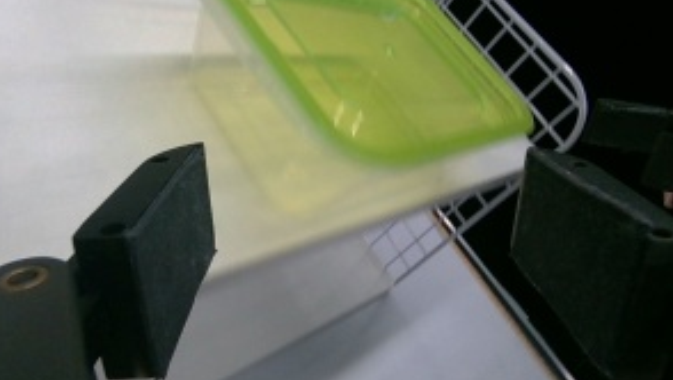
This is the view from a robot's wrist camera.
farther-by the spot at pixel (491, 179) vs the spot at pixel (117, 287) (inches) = 9.4
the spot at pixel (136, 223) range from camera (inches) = 2.9
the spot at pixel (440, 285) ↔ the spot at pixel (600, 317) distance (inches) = 18.5
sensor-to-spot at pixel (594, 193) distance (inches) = 3.3
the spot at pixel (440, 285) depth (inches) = 21.2
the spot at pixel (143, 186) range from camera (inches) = 3.4
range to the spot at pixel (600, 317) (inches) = 3.2
